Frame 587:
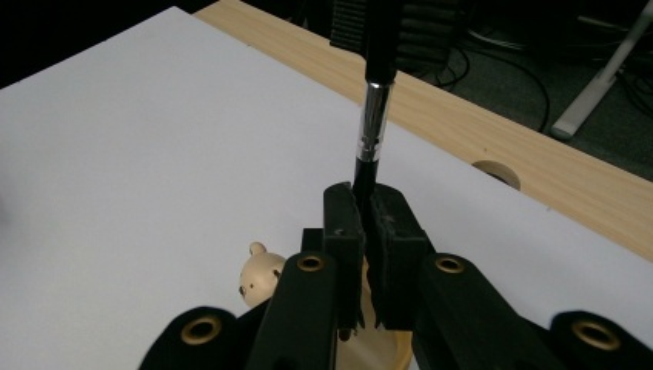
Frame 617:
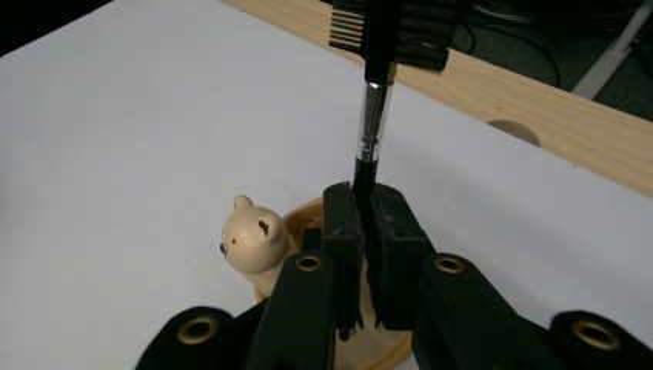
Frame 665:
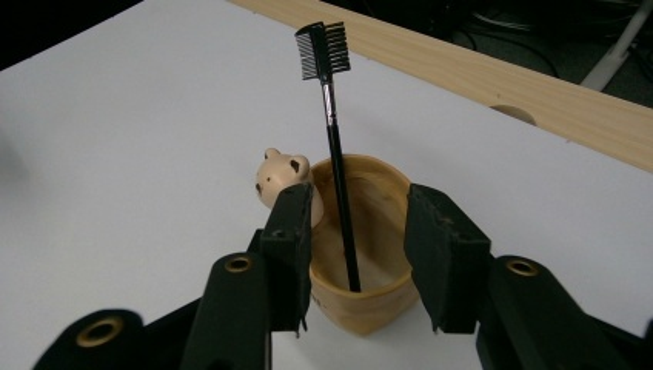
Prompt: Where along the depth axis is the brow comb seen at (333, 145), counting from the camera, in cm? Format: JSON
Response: {"answer_cm": 15.8}

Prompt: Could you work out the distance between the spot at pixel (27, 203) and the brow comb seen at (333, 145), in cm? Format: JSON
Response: {"answer_cm": 31.0}

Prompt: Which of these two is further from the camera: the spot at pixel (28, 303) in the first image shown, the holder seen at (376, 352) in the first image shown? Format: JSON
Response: {"answer": "spot at pixel (28, 303) in the first image shown"}

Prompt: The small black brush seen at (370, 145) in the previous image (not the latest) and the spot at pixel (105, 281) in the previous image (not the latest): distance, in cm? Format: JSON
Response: {"answer_cm": 23.3}

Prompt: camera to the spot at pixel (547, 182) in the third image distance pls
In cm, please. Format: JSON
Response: {"answer_cm": 24.0}

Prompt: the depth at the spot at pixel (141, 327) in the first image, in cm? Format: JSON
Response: {"answer_cm": 24.1}

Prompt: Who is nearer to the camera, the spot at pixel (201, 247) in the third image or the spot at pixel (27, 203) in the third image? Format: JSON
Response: {"answer": "spot at pixel (201, 247) in the third image"}

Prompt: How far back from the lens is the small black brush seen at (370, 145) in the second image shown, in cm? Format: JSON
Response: {"answer_cm": 9.0}

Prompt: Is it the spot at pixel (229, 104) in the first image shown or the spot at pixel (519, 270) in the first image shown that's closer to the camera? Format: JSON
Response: {"answer": "spot at pixel (519, 270) in the first image shown"}

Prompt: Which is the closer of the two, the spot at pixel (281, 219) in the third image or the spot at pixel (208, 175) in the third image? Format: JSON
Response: {"answer": "spot at pixel (281, 219) in the third image"}

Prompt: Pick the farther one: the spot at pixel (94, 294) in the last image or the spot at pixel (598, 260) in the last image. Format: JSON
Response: {"answer": "spot at pixel (94, 294) in the last image"}

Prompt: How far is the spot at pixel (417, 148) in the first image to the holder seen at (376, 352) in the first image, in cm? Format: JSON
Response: {"answer_cm": 18.4}

